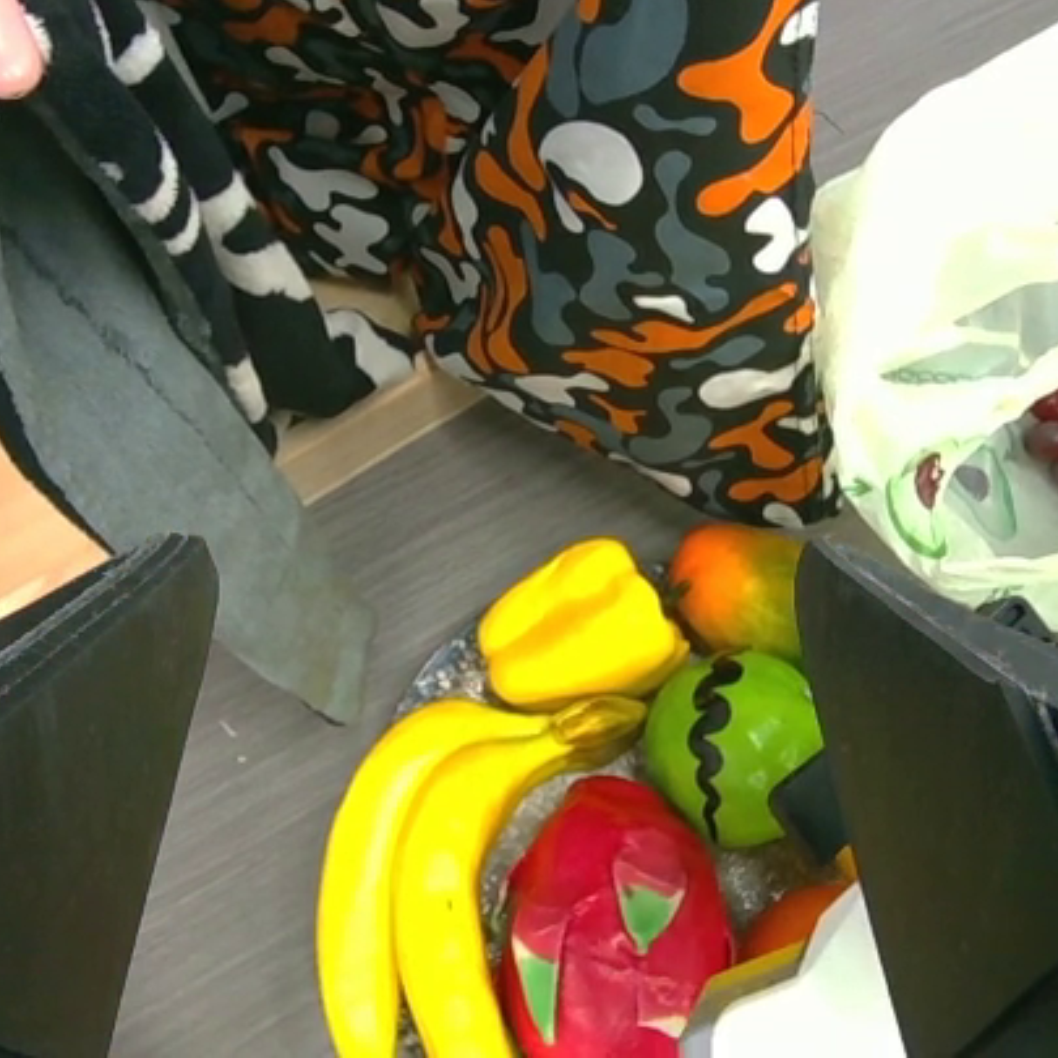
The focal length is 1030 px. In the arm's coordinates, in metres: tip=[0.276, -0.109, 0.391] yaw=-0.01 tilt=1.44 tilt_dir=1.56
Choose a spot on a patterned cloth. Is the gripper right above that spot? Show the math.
Patterned cloth: at (576, 118)
Going straight down, the gripper lands at: (543, 886)
Offset right in the picture: about 0.018 m
Offset up in the picture: about 0.200 m
Picture right, in the arm's axes = (cos(yaw), sin(yaw)) = (cos(-0.01), sin(-0.01)) = (1.000, -0.010)
Picture up, in the arm's axes = (-sin(yaw), cos(yaw)) = (0.010, 1.000)
Move = offset right * picture right + offset up * picture up = 0.018 * (1.000, -0.010) + 0.200 * (0.010, 1.000) = (0.020, 0.200) m
New position = tip + move = (0.276, -0.109) + (0.020, 0.200) = (0.296, 0.091) m
Length of the move = sqrt(0.020^2 + 0.200^2) = 0.201 m
Lined up (within 0.02 m)? 0.201 >= 0.02, so no
